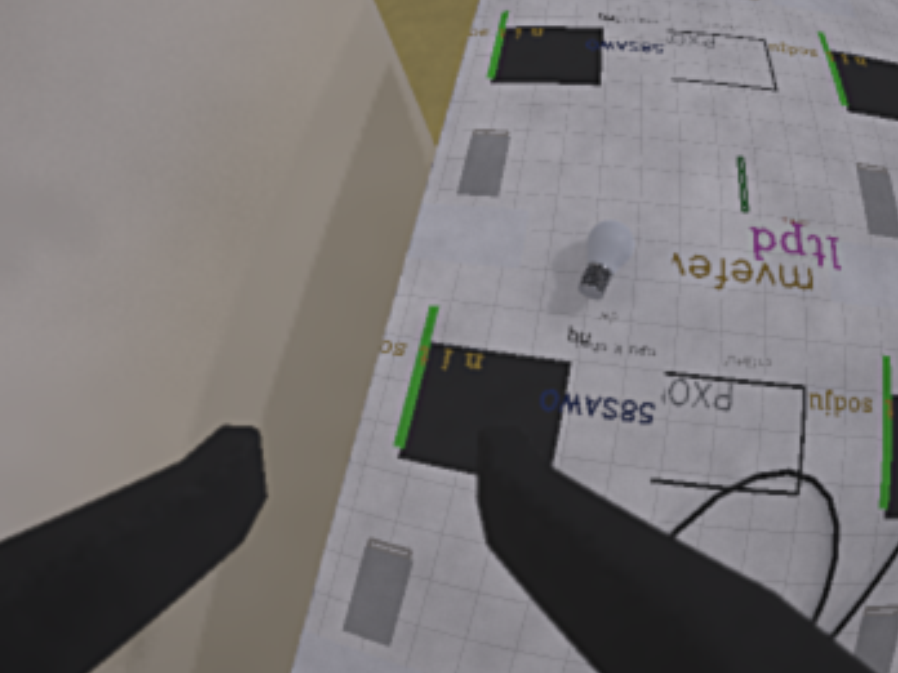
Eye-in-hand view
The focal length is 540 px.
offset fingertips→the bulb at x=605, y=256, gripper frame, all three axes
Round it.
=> 10 centimetres right / 3 centimetres up / 15 centimetres forward
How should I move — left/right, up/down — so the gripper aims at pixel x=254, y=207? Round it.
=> 12 centimetres left / 6 centimetres up
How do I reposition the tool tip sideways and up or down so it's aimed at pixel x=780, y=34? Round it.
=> 28 centimetres right / 19 centimetres up
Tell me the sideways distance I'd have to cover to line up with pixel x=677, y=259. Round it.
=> 15 centimetres right
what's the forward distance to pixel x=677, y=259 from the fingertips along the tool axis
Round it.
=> 16 centimetres
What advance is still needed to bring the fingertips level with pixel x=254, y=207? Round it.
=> 31 centimetres
